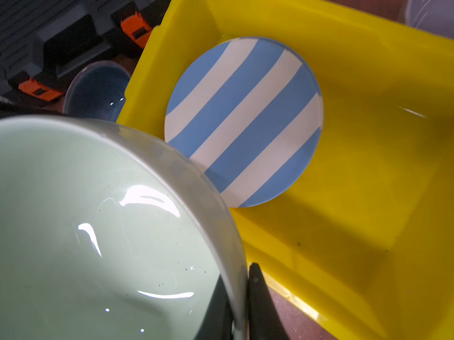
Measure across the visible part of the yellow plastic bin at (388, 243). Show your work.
True size ≈ 24.2 cm
Edge pixels: (287, 297), (372, 16)
Size in the image = sqrt((372 - 287)^2 + (297 - 16)^2) = 294 px
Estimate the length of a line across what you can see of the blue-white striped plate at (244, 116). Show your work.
True size ≈ 20.1 cm
Edge pixels: (196, 60), (303, 171)
Size in the image = sqrt((303 - 196)^2 + (171 - 60)^2) = 154 px
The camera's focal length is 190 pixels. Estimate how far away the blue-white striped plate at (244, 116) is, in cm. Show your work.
Distance from the camera = focal length * true size / size in the image = 190 * 20.1 / 154 = 24.8 cm
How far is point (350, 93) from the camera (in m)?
0.254
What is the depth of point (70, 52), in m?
0.339
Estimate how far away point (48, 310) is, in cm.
11.1
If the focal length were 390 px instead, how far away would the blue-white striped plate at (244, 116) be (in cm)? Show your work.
Distance from the camera = focal length * true size / size in the image = 390 * 20.1 / 154 = 50.9 cm
